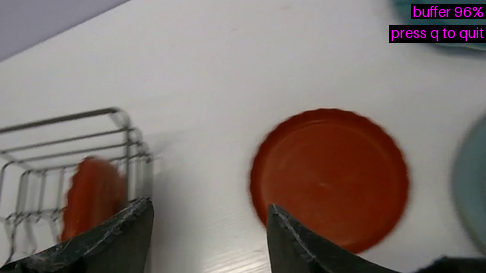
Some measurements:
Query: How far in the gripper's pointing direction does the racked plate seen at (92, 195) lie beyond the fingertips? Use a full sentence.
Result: Measured along the approach axis, the fingertips are short of the racked plate seen at (92, 195) by 8.1 centimeters.
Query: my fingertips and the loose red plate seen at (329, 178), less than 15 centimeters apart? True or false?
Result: False.
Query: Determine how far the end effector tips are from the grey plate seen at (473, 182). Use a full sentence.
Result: The distance from the fingertips to the grey plate seen at (473, 182) is 31.9 centimeters.
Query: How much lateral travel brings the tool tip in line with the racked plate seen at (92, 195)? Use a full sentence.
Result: I need to move sideways to line up with the racked plate seen at (92, 195), and the move is 10.6 centimeters left.
